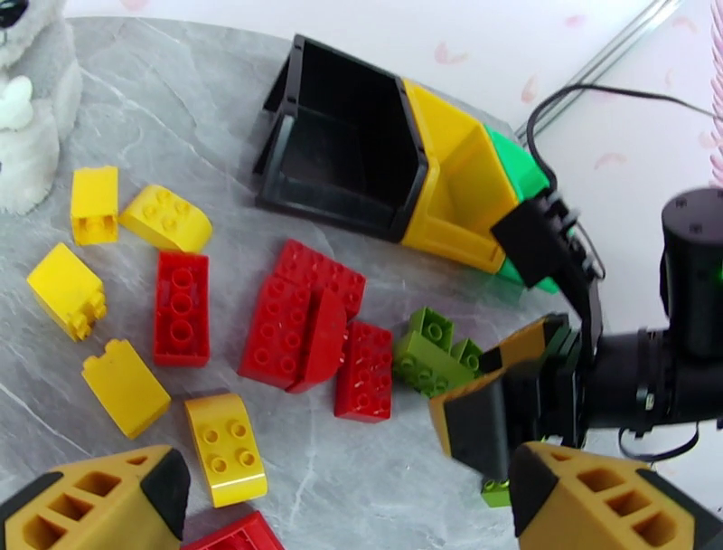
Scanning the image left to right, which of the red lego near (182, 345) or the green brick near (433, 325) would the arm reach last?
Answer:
the green brick
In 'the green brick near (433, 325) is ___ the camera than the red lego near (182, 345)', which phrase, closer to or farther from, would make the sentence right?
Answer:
farther from
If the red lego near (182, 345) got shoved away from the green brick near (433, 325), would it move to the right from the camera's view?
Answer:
no
